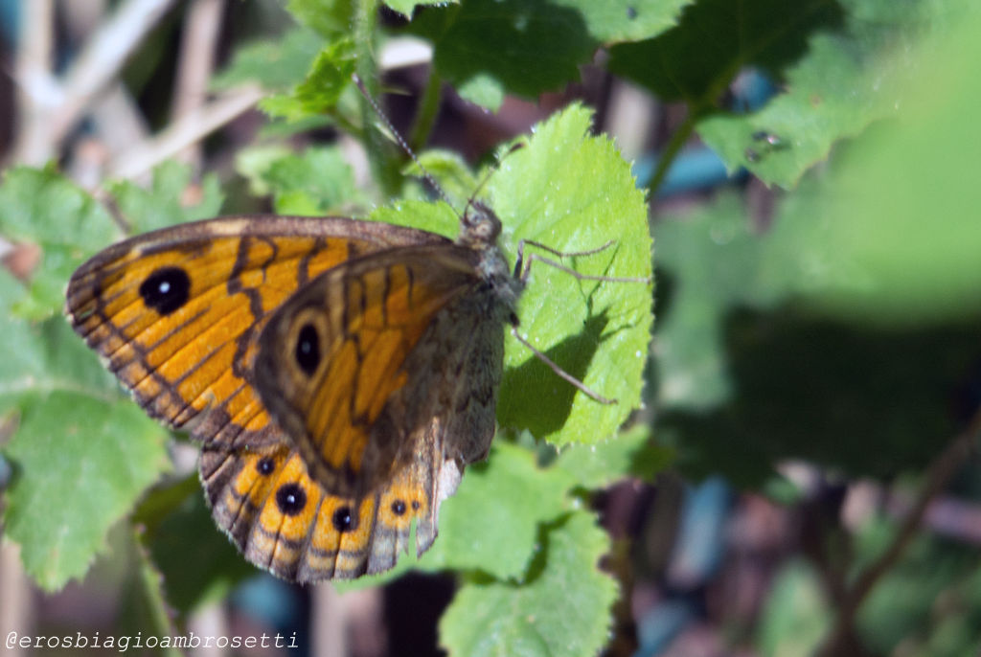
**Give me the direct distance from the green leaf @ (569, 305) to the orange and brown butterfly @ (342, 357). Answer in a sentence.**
I get 1.6cm.

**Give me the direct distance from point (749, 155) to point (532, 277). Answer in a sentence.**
I get 1.9cm.

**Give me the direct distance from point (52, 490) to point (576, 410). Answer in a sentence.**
I get 4.2cm.

